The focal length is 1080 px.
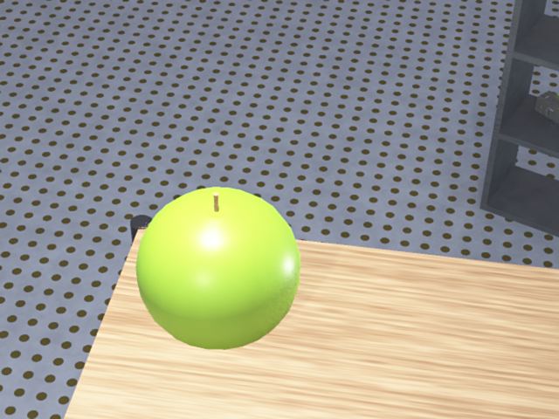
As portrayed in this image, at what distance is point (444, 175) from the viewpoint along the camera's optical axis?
2.718 metres

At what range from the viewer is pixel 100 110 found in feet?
9.584

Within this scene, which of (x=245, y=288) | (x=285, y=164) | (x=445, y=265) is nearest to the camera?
(x=245, y=288)

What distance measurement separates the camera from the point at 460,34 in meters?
3.237

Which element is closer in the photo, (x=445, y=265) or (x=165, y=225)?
(x=165, y=225)

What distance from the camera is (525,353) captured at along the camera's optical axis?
0.540 metres

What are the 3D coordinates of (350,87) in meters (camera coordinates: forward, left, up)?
(3.015, -0.199, 0.341)

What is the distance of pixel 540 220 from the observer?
2566mm

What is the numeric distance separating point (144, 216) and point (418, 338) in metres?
0.175

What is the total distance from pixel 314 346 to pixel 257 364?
0.102ft

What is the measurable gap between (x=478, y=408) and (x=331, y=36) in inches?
109.43

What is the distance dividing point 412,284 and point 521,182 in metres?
2.166

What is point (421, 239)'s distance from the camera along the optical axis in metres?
2.534

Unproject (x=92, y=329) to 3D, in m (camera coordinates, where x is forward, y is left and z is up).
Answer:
(2.306, 0.401, -0.257)

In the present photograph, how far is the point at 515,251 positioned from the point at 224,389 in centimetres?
206.6

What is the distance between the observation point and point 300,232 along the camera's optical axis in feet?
8.363

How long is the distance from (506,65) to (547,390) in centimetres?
190.9

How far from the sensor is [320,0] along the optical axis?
3.385 meters

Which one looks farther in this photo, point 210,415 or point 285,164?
point 285,164

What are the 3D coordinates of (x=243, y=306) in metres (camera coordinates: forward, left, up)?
(0.496, 0.017, -0.045)

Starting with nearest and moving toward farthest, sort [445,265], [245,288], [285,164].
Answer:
[245,288] < [445,265] < [285,164]

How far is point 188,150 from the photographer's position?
2.788m

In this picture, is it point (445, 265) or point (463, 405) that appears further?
point (445, 265)
